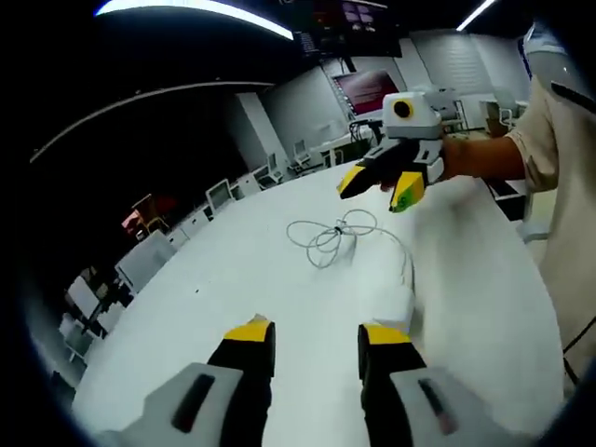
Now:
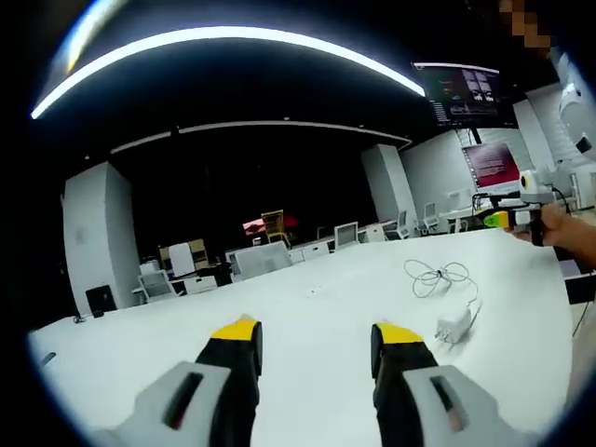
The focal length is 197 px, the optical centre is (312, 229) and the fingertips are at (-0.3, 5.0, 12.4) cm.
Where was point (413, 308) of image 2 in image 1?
[317, 284]
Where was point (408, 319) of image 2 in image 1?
[318, 302]
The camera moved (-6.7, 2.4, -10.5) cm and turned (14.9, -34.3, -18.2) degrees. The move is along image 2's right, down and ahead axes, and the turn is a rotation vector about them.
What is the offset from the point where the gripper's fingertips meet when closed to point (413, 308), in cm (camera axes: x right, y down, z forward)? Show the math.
Same point in image 1: (317, 284)
Lens distortion: too large to triangulate
Depth ~ 29.5 cm
Right of the camera ~ 17.9 cm
Down from the camera ~ 13.9 cm
From the fingertips = (right, down, depth) - fingertips = (17.9, 13.9, 29.5) - (-0.3, 5.0, 12.4) = (18.2, 8.9, 17.1) cm
Is that point where the fingertips would close? no
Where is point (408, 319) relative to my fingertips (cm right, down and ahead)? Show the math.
Same point in image 1: (318, 302)
Lens distortion: too large to triangulate
Depth ~ 26.7 cm
Right of the camera ~ 15.4 cm
Down from the camera ~ 14.5 cm
From the fingertips = (right, down, depth) - fingertips = (15.4, 14.5, 26.7) - (-0.3, 5.0, 12.4) = (15.7, 9.5, 14.3) cm
Is that point where the fingertips would close? no
